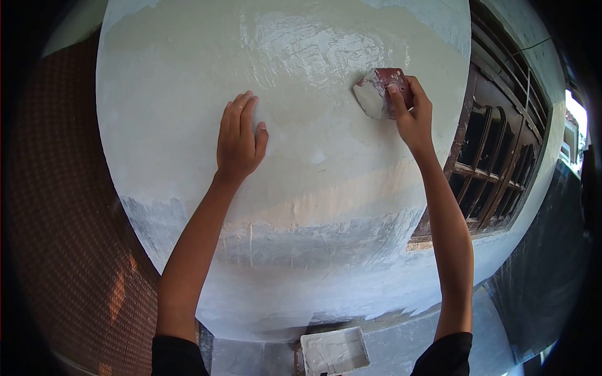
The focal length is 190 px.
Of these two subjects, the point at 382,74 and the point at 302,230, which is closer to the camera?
the point at 382,74

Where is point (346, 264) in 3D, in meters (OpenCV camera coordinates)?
(0.147, 0.228, 0.574)

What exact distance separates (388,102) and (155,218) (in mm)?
625

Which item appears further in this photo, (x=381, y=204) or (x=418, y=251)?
(x=418, y=251)

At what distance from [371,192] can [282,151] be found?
0.737 feet

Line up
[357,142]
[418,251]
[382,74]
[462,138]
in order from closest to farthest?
[382,74] → [357,142] → [462,138] → [418,251]

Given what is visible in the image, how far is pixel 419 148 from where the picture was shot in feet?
0.846

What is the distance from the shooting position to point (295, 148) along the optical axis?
35.9 centimetres

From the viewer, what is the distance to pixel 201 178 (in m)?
0.368

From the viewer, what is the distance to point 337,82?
0.963 ft

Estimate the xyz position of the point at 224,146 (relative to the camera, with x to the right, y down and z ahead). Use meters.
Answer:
(-0.133, -0.080, 0.309)

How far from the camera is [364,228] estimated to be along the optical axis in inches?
19.27

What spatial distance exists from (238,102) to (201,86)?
0.286ft

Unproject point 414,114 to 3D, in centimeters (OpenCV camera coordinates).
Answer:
(17.4, -12.0, 24.0)

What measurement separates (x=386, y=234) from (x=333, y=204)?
209 mm

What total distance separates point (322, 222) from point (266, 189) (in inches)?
6.35

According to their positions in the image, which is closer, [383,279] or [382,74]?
[382,74]

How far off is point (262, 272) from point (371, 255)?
35.0 centimetres

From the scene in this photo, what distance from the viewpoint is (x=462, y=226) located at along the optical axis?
0.230 meters

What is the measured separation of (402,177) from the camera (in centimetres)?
40.9

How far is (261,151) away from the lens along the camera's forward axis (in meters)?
0.332

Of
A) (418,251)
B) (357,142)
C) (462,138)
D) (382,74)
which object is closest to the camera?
(382,74)

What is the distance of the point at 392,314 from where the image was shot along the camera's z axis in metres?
0.993
